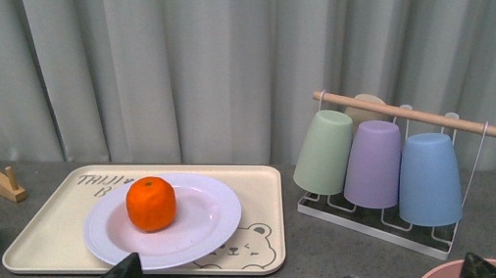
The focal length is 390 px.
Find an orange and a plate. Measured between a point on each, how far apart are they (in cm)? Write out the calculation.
Orange: at (150, 197), depth: about 54.9 cm
Plate: at (207, 219), depth: about 60.0 cm
Difference in the image plane: about 8.2 cm
Depth difference = 60.0 - 54.9 = 5.1 cm
Total distance = sqrt(difference in the image plane^2 + depth difference^2) = sqrt(8.2^2 + 5.1^2) = 9.7 cm
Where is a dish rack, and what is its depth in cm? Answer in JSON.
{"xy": [383, 224], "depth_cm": 59.0}
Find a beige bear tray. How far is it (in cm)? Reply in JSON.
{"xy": [50, 248], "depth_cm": 56.0}
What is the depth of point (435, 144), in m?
0.481
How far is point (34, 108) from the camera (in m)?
0.719
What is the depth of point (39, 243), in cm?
56.9
